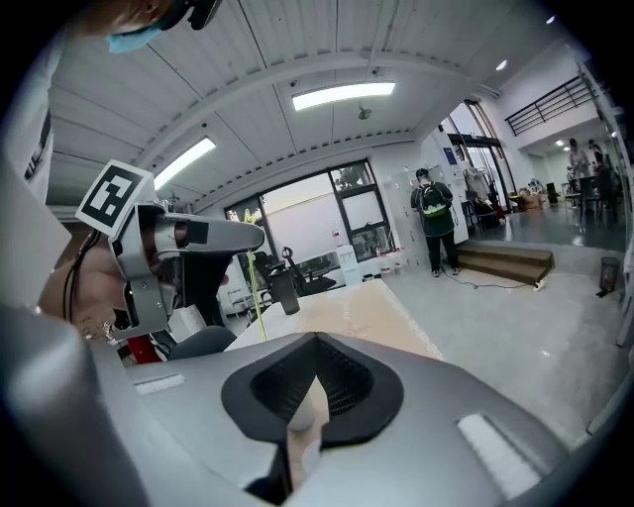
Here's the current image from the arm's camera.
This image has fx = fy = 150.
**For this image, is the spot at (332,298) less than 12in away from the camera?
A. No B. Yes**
A. No

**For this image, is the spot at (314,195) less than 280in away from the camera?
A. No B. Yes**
B. Yes

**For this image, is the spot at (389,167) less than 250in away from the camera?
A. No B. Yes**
B. Yes

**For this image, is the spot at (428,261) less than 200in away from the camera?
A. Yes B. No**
A. Yes

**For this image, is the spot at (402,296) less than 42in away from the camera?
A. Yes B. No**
B. No

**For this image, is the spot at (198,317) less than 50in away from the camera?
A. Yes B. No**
B. No

